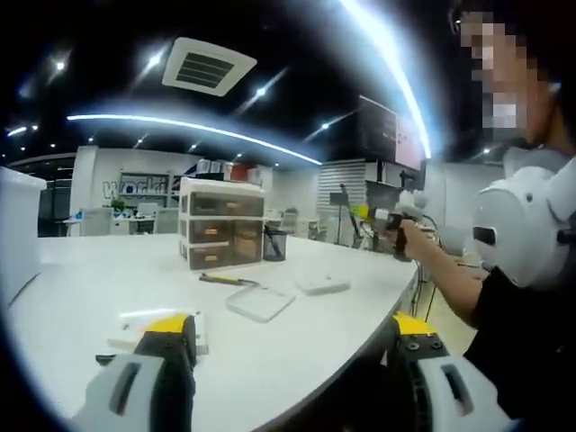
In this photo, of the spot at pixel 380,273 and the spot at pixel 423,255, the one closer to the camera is the spot at pixel 423,255.
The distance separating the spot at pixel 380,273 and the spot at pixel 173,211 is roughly 7 ft.
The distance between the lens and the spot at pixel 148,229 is 8 ft.
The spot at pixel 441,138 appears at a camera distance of 8 ft.
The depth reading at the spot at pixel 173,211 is 6 ft.
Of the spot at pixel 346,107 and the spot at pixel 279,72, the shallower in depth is the spot at pixel 279,72.
